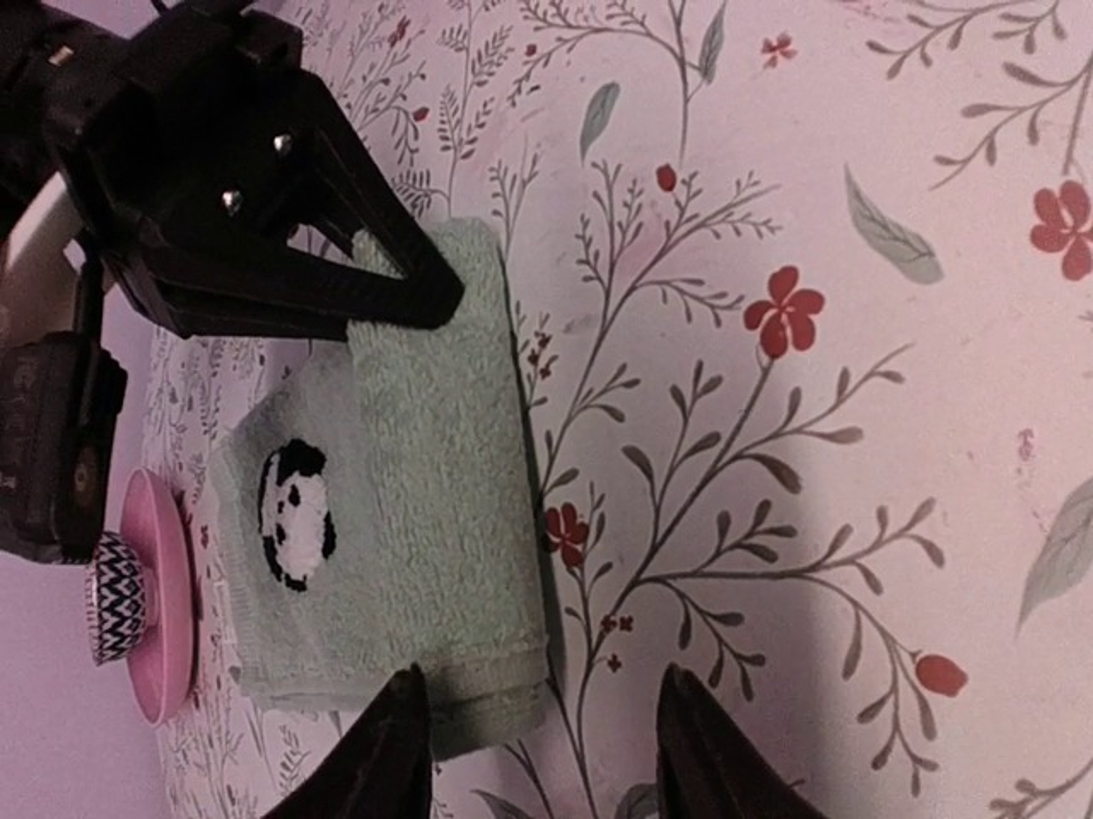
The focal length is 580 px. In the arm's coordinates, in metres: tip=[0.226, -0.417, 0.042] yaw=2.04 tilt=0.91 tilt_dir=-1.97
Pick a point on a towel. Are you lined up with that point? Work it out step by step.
Towel: pixel (400, 511)
Where the gripper would land, going straight down: (648, 656)
Error right in the picture ≈ -0.041 m
Error up in the picture ≈ 0.033 m
Picture right, in the arm's axes = (cos(yaw), sin(yaw)) = (cos(2.04), sin(2.04)) = (-0.452, 0.892)
Picture up, in the arm's axes = (-sin(yaw), cos(yaw)) = (-0.892, -0.452)
Move = error right × picture right + error up × picture up = -0.041 × (-0.452, 0.892) + 0.033 × (-0.892, -0.452) = (-0.011, -0.051) m
Target = tip + move = (0.226, -0.417) + (-0.011, -0.051) = (0.215, -0.468) m
Distance to move = √((-0.011)² + (-0.051)²) = 0.052 m
Lined up (within 0.02 m)? 0.052 ≥ 0.02, so no
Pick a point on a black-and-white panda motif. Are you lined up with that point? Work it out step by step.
Black-and-white panda motif: pixel (294, 512)
Where the gripper would land, going straight down: (648, 656)
Error right in the picture ≈ -0.128 m
Error up in the picture ≈ 0.032 m
Picture right, in the arm's axes = (cos(yaw), sin(yaw)) = (cos(2.04), sin(2.04)) = (-0.452, 0.892)
Picture up, in the arm's axes = (-sin(yaw), cos(yaw)) = (-0.892, -0.452)
Move = error right × picture right + error up × picture up = -0.128 × (-0.452, 0.892) + 0.032 × (-0.892, -0.452) = (0.029, -0.129) m
Target = tip + move = (0.226, -0.417) + (0.029, -0.129) = (0.255, -0.546) m
Distance to move = √(0.029² + (-0.129)²) = 0.132 m
Lined up (within 0.02 m)? 0.132 ≥ 0.02, so no
